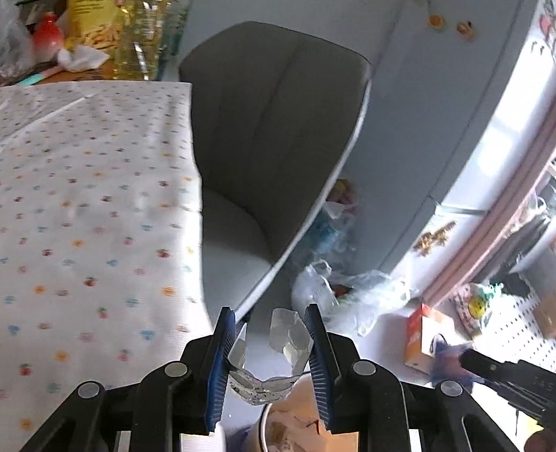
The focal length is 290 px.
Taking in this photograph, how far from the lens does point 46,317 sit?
5.08 inches

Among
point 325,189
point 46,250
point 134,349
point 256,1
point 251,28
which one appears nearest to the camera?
point 134,349

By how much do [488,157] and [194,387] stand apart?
0.99m

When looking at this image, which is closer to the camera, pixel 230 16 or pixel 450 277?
pixel 230 16

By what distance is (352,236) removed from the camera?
1140mm

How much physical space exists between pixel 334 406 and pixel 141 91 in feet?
1.67

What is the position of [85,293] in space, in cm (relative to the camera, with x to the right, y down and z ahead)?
(-12.0, 4.1, 15.1)

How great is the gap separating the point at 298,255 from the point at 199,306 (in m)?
0.95

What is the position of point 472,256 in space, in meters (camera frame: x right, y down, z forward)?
(0.858, 0.124, 1.081)

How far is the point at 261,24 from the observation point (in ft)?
2.08

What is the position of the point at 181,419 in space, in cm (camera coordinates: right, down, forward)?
(-2.4, 4.8, 5.9)

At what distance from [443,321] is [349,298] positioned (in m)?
0.51

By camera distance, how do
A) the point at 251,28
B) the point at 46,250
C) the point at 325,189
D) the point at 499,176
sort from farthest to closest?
the point at 499,176 > the point at 251,28 > the point at 325,189 > the point at 46,250

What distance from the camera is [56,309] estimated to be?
0.443ft

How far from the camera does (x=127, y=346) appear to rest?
0.14 m

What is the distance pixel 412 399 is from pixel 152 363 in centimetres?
13.1

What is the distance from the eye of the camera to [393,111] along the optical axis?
94.9 centimetres

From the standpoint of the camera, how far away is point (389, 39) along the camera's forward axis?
89.7 centimetres

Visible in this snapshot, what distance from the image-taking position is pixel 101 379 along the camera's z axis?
119mm

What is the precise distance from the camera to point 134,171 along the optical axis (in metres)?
0.26

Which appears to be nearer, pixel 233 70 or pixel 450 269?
pixel 233 70

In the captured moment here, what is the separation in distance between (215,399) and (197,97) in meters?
0.71

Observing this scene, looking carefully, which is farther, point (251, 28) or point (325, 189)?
point (251, 28)
